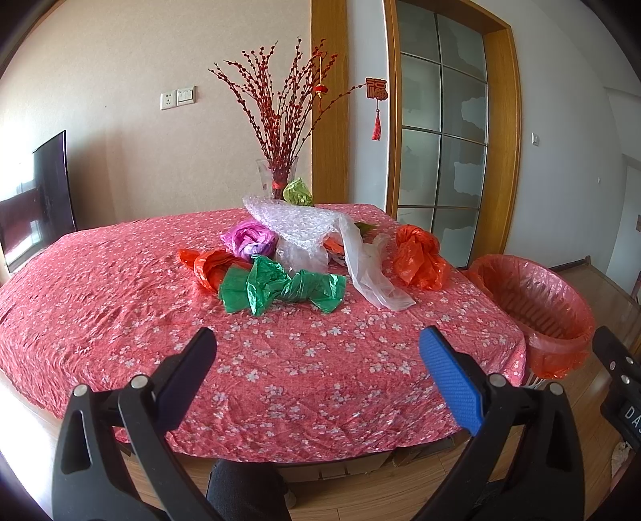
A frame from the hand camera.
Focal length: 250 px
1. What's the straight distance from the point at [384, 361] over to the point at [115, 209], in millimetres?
1385
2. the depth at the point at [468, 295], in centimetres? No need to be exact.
29
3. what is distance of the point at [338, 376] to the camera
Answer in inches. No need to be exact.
8
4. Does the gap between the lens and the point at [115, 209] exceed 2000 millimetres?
Nope.
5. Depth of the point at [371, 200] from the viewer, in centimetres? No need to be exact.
115
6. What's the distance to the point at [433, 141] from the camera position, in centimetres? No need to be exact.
133
